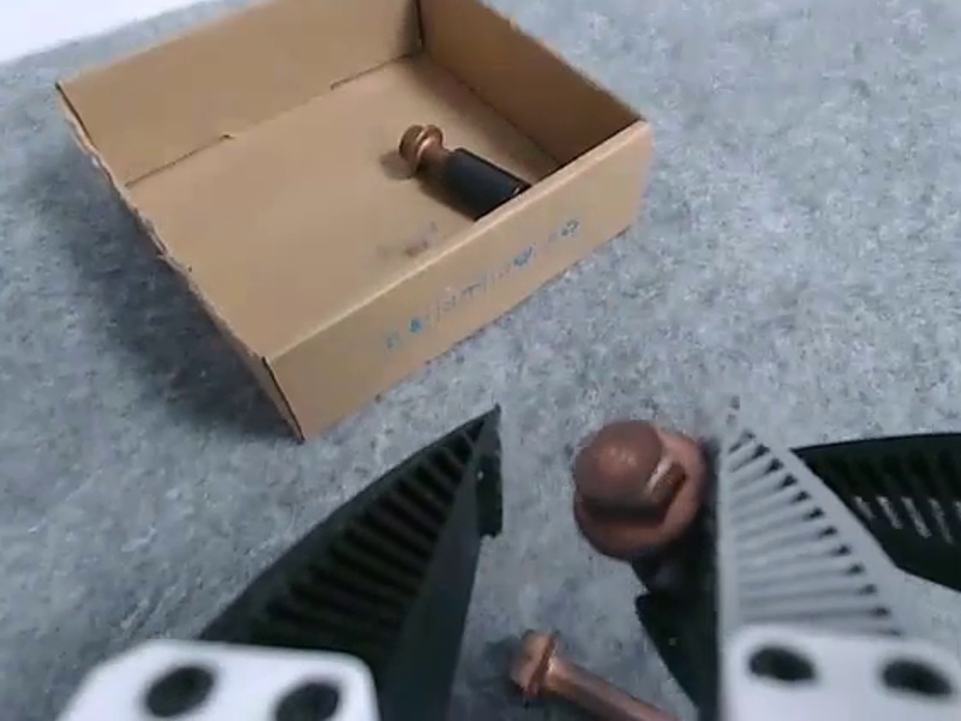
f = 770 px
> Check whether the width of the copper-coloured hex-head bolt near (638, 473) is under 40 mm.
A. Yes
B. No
A
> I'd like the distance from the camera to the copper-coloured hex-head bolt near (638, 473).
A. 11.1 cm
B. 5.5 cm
A
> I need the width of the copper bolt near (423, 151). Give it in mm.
19 mm.
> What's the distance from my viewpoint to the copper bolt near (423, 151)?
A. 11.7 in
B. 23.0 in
A
